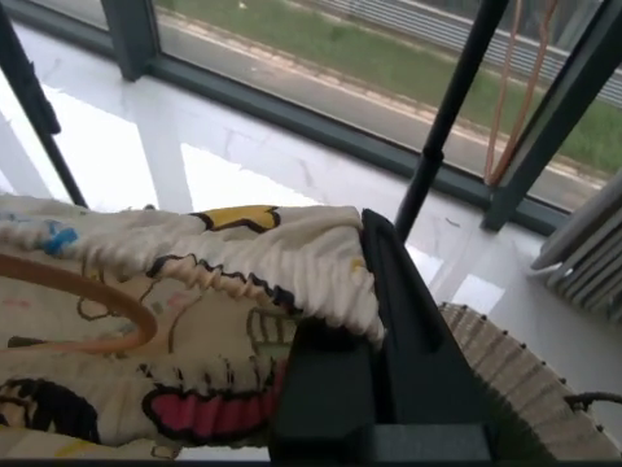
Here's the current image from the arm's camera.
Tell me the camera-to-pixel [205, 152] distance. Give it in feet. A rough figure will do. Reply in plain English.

It's 5 ft away.

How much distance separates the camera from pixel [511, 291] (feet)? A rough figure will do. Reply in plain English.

4 ft, roughly.

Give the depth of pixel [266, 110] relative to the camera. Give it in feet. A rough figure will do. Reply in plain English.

5 ft.

